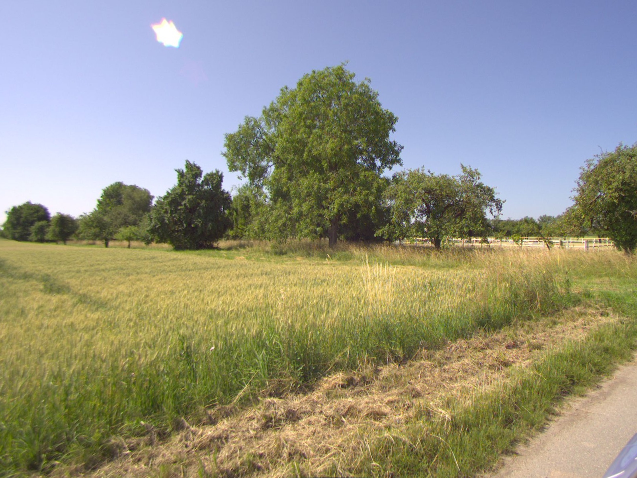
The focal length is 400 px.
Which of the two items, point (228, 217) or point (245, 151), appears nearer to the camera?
point (245, 151)

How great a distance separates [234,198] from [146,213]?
1275cm

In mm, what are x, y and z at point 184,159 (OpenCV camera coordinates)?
(-11873, -6759, 35503)

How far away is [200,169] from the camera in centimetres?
3588

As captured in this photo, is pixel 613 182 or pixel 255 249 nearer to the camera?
pixel 613 182

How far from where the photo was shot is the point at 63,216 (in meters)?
81.6

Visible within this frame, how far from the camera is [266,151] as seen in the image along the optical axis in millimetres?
32600

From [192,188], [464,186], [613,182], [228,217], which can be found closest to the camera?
[613,182]

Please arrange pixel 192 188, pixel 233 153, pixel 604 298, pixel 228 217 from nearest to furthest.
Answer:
pixel 604 298 → pixel 233 153 → pixel 192 188 → pixel 228 217

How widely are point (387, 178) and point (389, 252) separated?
330 inches

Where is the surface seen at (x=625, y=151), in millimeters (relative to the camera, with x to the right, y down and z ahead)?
(13933, -3839, 17366)

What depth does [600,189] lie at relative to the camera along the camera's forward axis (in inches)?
720

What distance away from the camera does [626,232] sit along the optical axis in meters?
18.3

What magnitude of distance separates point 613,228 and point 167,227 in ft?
102

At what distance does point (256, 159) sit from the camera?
3221cm

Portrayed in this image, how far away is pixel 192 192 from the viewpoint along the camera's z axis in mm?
35640

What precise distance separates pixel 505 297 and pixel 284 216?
76.3 feet

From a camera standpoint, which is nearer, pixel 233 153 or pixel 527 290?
pixel 527 290

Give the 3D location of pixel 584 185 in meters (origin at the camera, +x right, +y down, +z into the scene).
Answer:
(12.62, -2.43, 18.25)

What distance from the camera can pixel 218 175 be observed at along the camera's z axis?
36342 mm

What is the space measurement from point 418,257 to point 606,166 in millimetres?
9910

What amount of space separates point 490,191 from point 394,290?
746 inches

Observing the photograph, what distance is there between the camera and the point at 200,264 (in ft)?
47.9
